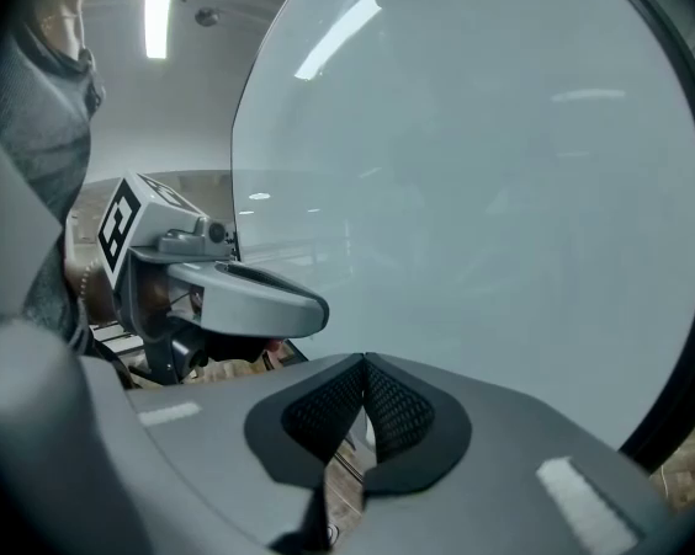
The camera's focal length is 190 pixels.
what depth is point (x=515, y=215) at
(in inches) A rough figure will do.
3
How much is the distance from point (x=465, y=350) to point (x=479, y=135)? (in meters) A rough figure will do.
0.14
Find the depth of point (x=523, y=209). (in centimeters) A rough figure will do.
7
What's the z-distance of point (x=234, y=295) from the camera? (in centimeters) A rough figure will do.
10
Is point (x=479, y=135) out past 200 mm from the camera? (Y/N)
N
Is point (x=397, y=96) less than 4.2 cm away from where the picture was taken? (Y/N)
N
